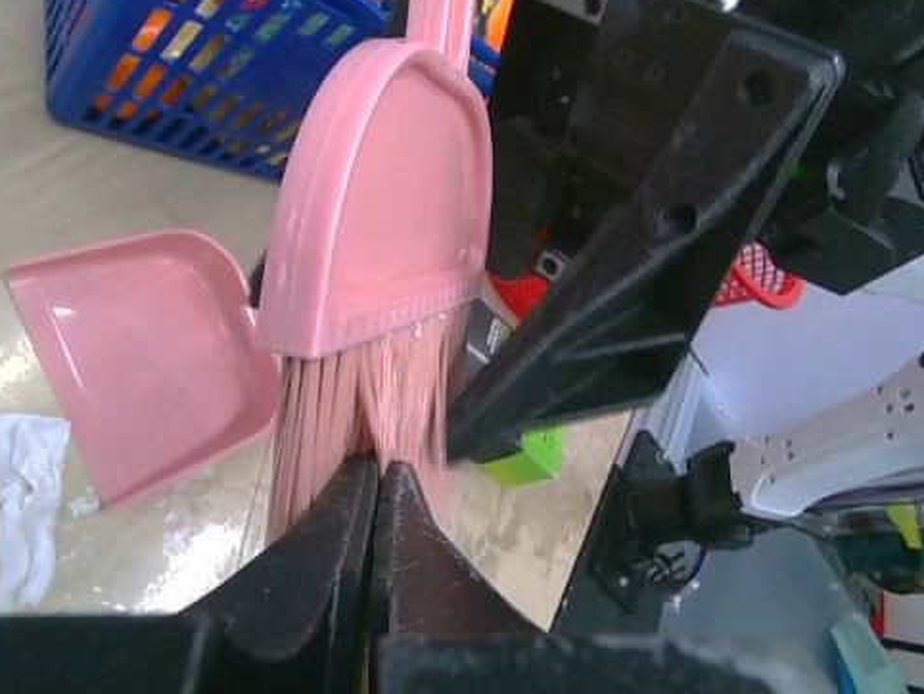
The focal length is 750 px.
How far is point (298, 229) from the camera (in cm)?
11.8
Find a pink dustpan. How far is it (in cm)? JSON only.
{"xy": [137, 323], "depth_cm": 44.7}
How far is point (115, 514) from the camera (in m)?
0.406
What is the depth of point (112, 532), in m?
0.402
